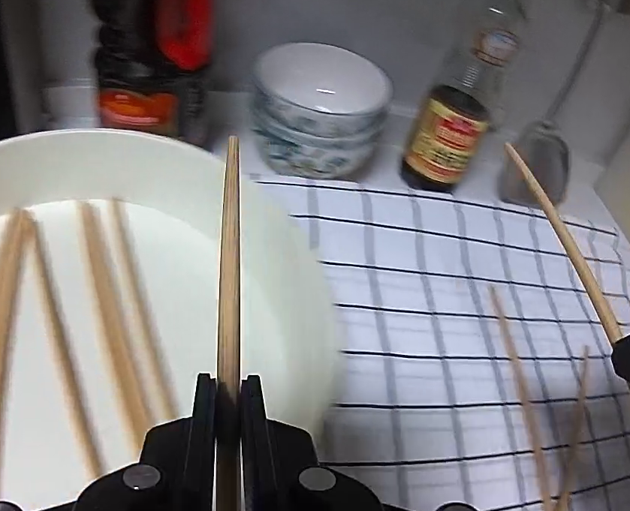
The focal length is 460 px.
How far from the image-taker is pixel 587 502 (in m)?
0.274

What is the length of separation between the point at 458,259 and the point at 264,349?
210 millimetres

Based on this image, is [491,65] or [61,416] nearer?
[61,416]

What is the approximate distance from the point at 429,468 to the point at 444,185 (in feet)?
0.903

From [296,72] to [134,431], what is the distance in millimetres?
316

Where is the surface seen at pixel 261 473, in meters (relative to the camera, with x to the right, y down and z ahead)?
(-0.009, 0.041, 0.080)

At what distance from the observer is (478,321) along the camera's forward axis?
0.361m

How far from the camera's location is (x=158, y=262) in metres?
0.290

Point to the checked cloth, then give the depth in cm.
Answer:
(416,296), 36.1 cm

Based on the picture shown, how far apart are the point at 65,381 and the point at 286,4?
36.4cm

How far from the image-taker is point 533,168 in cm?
44.2

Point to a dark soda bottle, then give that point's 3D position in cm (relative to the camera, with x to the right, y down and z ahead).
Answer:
(152, 11), at (-10.8, -17.7, 28.1)

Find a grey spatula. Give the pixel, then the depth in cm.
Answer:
[538, 162], 44.0 cm

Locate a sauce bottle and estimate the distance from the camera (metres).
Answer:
[453, 123], 0.395 metres

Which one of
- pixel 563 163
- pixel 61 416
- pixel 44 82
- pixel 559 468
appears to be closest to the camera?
pixel 61 416

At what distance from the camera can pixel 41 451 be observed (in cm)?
18.9

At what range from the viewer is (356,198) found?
392 millimetres

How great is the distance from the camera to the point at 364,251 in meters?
0.372

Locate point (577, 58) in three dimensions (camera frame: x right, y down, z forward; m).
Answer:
(0.321, -0.230, 0.447)

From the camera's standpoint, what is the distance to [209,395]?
110 millimetres

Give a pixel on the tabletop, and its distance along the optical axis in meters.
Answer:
[441, 341], 0.339 meters

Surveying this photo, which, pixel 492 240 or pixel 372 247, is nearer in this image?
pixel 372 247
